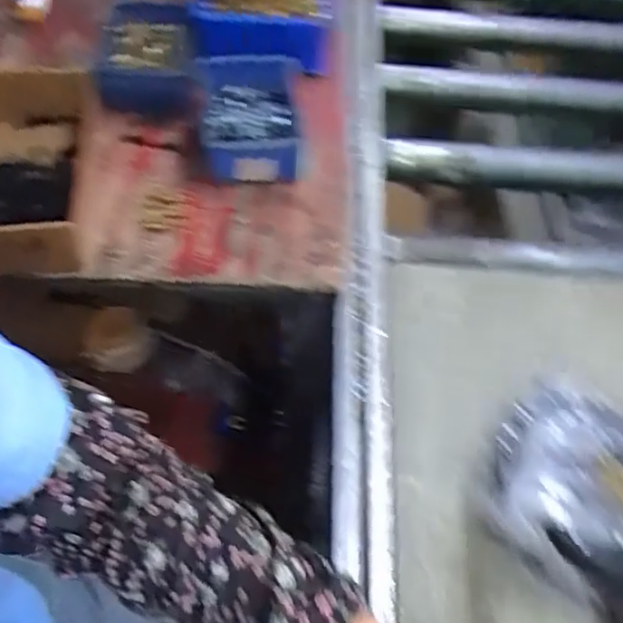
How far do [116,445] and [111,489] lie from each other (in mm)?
26

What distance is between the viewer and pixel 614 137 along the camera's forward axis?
89.4cm

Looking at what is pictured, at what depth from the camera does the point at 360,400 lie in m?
0.521

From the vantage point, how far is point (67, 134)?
0.610 metres

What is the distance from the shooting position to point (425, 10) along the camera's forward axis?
925 mm

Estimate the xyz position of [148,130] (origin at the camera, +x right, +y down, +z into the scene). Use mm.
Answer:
(-164, -183, 646)

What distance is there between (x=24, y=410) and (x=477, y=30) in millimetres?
879

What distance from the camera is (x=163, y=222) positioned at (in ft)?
1.885

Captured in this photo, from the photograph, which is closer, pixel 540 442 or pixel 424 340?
pixel 540 442

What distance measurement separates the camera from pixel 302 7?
724 millimetres

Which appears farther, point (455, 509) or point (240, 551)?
point (455, 509)

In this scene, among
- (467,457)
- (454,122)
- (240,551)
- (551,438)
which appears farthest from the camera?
(454,122)

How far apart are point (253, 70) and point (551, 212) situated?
2.214 ft

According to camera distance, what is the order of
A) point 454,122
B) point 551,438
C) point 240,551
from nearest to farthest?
point 240,551 < point 551,438 < point 454,122

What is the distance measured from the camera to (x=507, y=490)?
1.302 feet

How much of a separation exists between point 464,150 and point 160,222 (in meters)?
0.360

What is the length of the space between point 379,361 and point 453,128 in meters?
0.517

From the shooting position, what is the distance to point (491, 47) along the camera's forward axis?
96.4 centimetres

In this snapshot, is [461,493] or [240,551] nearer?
[240,551]

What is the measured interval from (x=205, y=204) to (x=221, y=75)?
0.525 feet

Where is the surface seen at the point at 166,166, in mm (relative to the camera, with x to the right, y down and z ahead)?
(-142, -142, 626)

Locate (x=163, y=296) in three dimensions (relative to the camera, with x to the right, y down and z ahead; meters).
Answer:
(-0.198, -0.020, 0.855)

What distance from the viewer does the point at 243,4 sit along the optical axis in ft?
2.231
